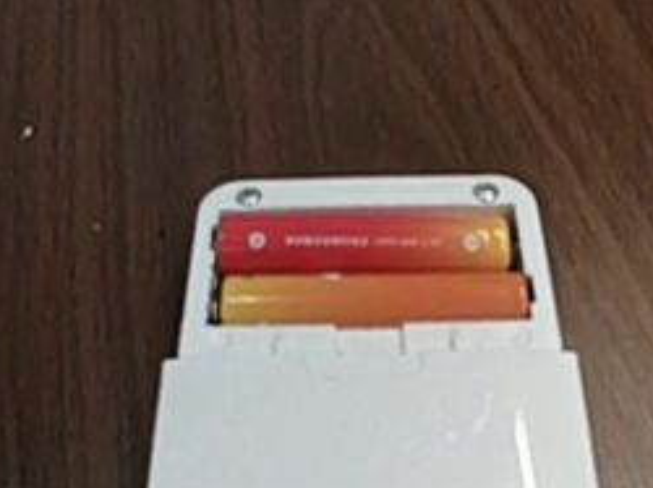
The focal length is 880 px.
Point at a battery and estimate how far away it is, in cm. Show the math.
Pixel: (385, 238)
Edges: (217, 243), (510, 239)
Size in the image = √((510 − 217)² + (243 − 239)²) = 293 px
Actual size ≈ 4.3 cm
Distance from the camera = focal length × actual size / size in the image = 880 × 4.3 / 293 = 12.9 cm
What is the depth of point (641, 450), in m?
0.13
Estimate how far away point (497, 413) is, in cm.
10.7
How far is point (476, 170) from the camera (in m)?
0.16
